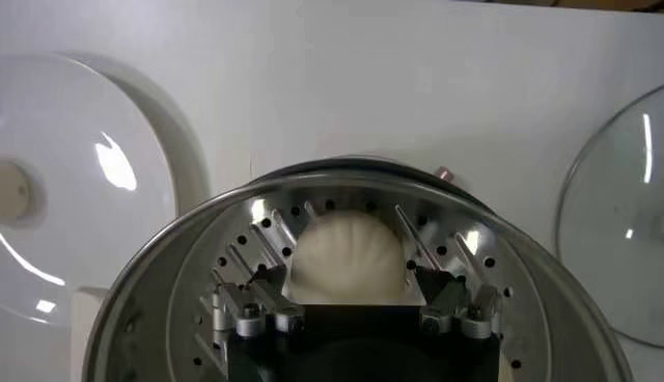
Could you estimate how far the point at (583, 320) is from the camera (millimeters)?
159 millimeters
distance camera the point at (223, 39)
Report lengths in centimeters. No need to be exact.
36 centimeters
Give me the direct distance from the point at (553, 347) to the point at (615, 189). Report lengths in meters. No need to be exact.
0.22 meters
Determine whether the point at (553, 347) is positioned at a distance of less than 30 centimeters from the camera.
yes
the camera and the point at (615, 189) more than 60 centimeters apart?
no
